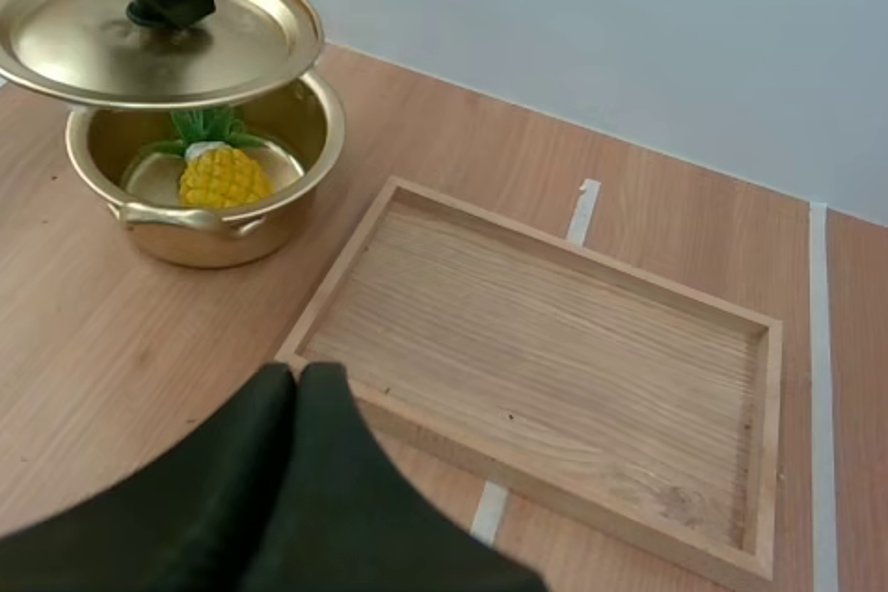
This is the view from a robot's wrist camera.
Give the true size of the tray at (x=546, y=360) along its longest axis. I need it in inches.

10.3

Please tell me the depth of the pineapple at (x=220, y=175) as seen from the camera. I need it in inches.

16.9

What's the range from the camera to the tray at (x=546, y=360)? I need it in inches.

16.4

